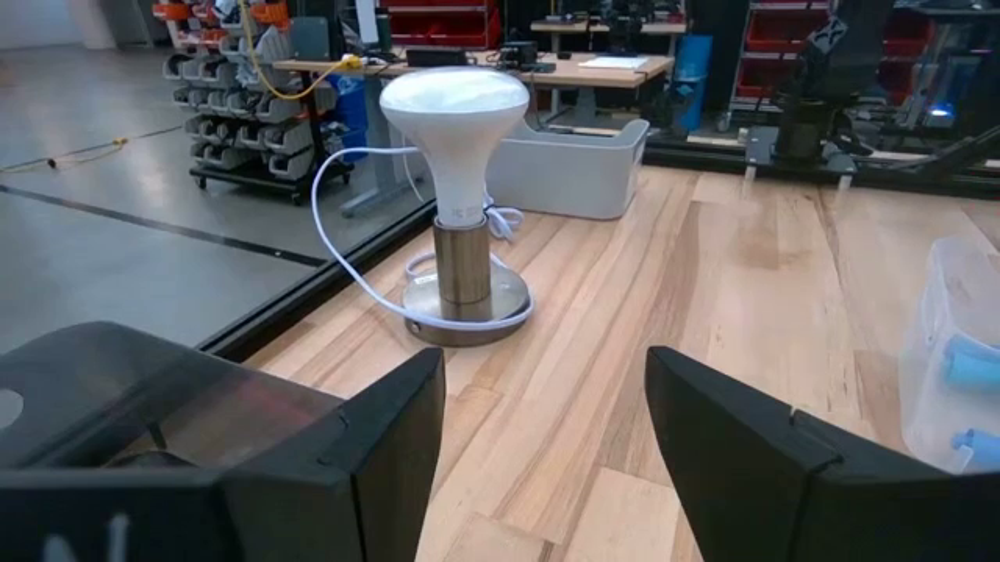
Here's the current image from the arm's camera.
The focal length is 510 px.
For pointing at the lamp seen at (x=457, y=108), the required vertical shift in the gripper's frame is up.
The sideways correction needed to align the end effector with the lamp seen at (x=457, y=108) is 3.8 centimetres to the left.
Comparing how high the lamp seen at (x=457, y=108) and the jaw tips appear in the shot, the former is higher.
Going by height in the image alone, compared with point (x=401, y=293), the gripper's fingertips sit lower.
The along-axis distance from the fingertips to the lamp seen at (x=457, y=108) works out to 21.3 centimetres.
